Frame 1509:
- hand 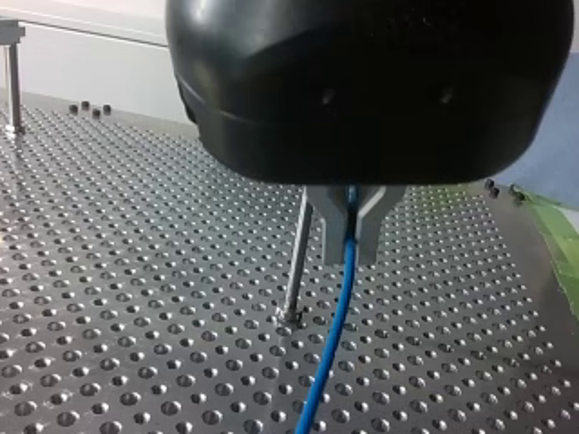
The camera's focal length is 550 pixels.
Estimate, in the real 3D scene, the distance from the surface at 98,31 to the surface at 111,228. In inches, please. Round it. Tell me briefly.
35 inches
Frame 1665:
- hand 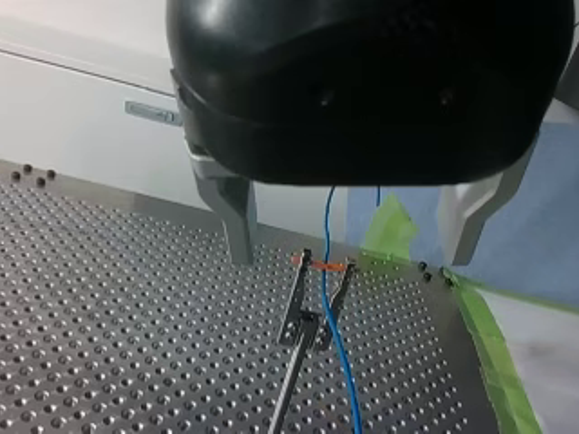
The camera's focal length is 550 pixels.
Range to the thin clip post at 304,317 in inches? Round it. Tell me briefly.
Depth: 13 inches.
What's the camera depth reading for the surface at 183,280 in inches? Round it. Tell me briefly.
Estimated at 22 inches.
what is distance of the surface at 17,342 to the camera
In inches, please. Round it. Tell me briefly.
Estimated at 17 inches.
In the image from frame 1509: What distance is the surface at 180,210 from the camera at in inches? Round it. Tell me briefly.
Somewhere near 19 inches.
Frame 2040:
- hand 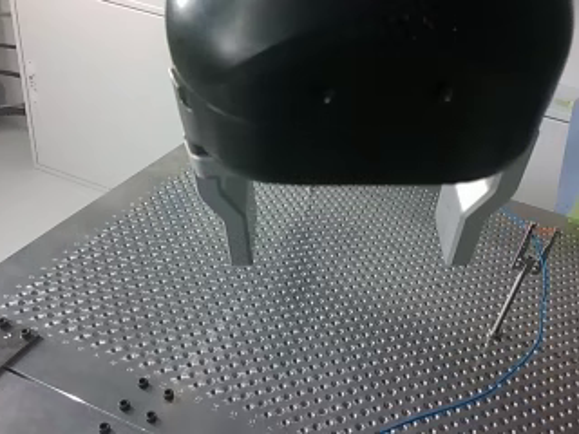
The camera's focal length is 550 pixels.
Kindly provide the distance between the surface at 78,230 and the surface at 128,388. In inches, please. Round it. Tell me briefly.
Estimated: 11 inches.
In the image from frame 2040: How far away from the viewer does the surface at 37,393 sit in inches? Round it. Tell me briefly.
I'd say 21 inches.
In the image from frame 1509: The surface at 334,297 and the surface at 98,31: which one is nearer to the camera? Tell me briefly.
The surface at 334,297, it seems.
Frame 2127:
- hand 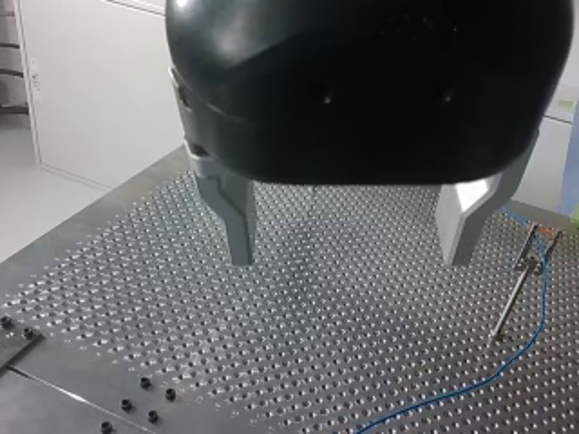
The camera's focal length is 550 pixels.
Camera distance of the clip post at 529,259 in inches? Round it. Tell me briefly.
Its depth is about 25 inches.
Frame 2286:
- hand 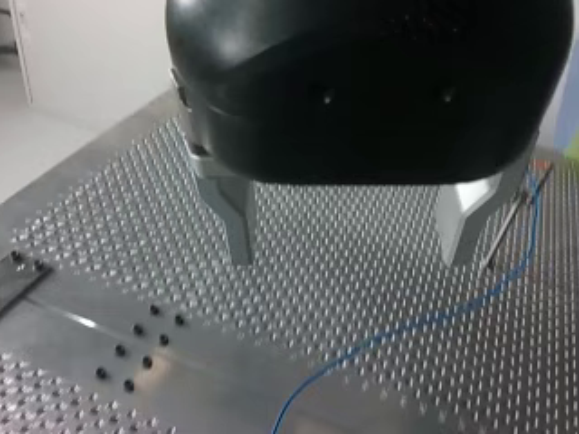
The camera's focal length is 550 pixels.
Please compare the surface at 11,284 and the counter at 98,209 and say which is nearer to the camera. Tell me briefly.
The surface at 11,284 is nearer the lens.
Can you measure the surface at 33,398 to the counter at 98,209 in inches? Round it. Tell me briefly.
Looks like 11 inches.
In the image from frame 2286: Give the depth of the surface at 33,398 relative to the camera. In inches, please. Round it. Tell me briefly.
Estimated at 20 inches.
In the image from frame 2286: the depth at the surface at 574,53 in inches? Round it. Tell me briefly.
51 inches, roughly.
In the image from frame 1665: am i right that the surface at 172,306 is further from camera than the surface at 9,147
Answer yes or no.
no
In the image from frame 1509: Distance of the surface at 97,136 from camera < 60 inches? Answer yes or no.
yes
